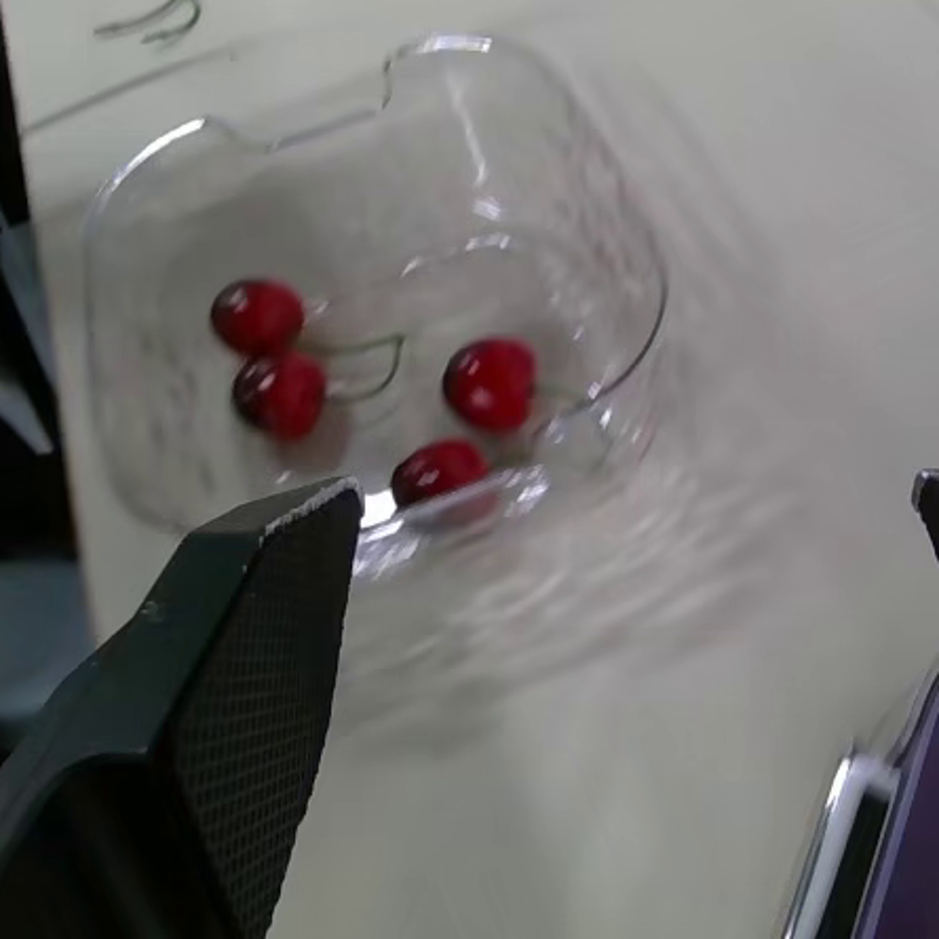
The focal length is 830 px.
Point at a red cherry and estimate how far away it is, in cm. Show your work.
Location: (256, 315)
Edge pixels: (212, 317), (302, 317)
Span in the image = 302 − 212 = 90 px
Real span ≈ 3.0 cm
Depth = focal length × real span ÷ span in the image = 830 × 3.0 ÷ 90 = 27.7 cm
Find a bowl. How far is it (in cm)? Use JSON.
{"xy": [437, 212], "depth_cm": 32.6}
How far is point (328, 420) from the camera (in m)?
0.29
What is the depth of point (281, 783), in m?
0.07
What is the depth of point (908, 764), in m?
0.15
